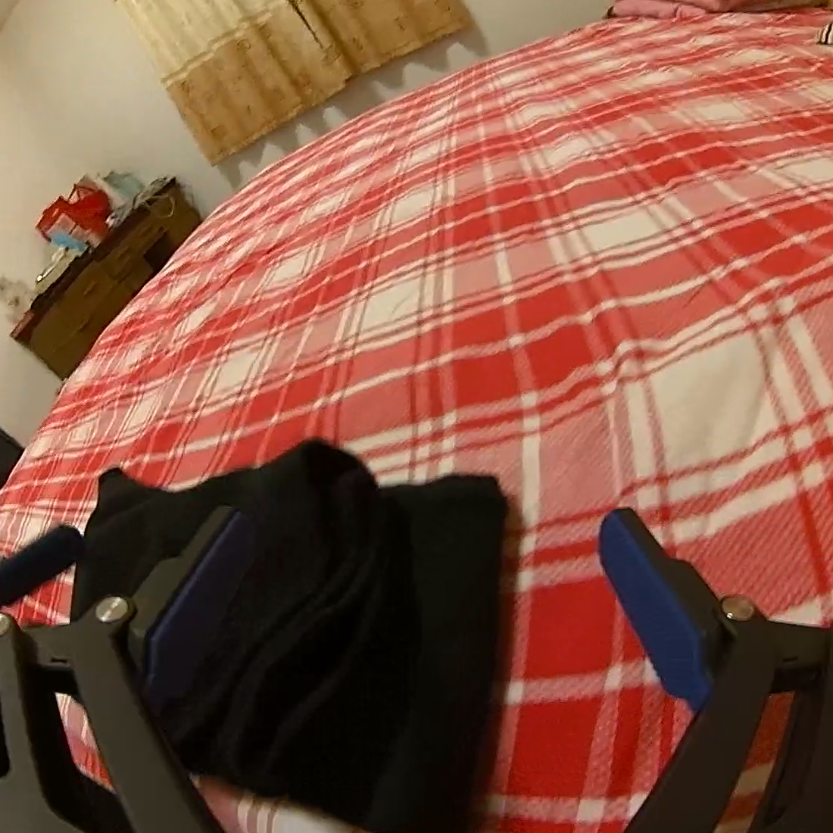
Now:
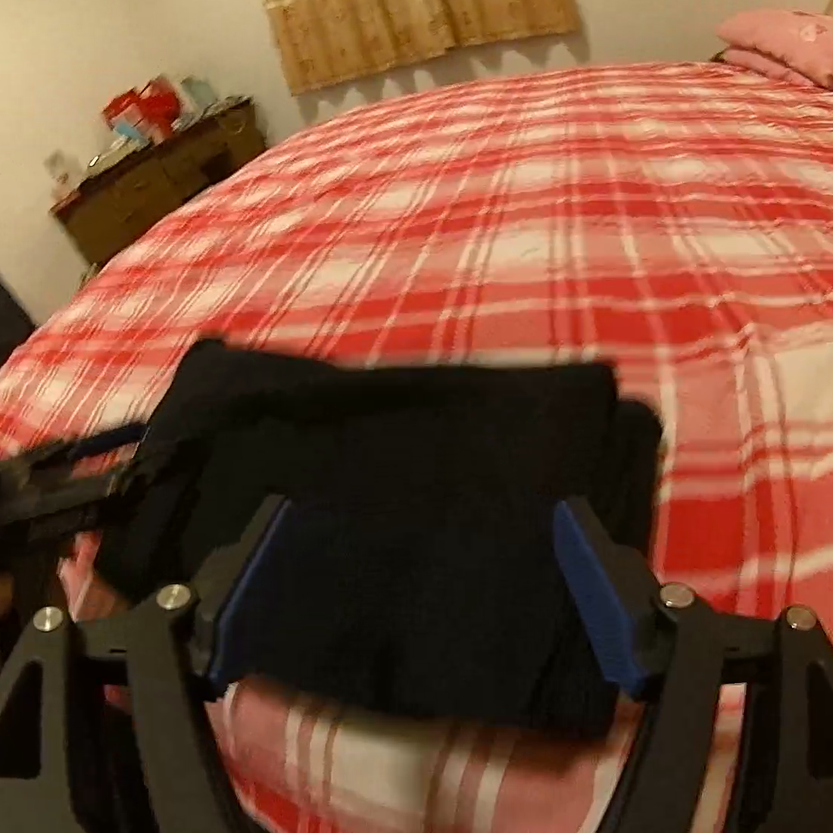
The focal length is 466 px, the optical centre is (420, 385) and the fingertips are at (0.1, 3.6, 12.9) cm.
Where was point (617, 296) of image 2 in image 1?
[481, 342]
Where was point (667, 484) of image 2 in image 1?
[527, 569]
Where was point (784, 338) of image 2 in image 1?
[671, 347]
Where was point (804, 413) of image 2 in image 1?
[694, 450]
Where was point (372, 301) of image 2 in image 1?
[263, 395]
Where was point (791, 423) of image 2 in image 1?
[675, 470]
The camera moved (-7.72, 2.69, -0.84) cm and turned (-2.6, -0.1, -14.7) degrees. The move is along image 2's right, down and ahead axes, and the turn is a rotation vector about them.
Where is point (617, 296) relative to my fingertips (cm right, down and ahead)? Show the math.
In image 1: (481, 342)
Lens distortion: too large to triangulate
Estimated depth ≈ 25.8 cm
Right of the camera ≈ 11.8 cm
Down from the camera ≈ -5.3 cm
Offset = (right, down, depth) - fingertips = (11.8, -5.3, 25.8) - (0.1, 3.6, 12.9) = (11.7, -8.9, 12.9) cm
Between the fingers? no
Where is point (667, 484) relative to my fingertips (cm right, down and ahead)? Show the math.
In image 1: (527, 569)
Lens distortion: too large to triangulate
Estimated depth ≈ 16.3 cm
Right of the camera ≈ 9.8 cm
Down from the camera ≈ 3.9 cm
Offset = (right, down, depth) - fingertips = (9.8, 3.9, 16.3) - (0.1, 3.6, 12.9) = (9.7, 0.3, 3.4) cm
Between the fingers? no
